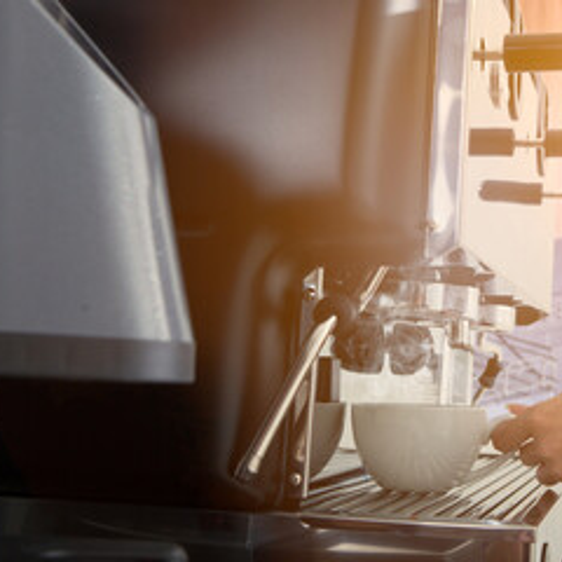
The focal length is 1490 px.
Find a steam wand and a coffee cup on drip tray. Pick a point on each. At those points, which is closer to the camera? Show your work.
Steam wand: at (298, 380), depth ≈ 97.0 cm
Coffee cup on drip tray: at (420, 443), depth ≈ 108.3 cm
Depths: 97.0 < 108.3
Closer: steam wand
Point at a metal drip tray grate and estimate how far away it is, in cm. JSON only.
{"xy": [436, 509], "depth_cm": 104.3}
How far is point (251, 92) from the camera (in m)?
0.977
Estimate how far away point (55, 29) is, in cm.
73.7
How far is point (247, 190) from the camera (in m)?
0.985
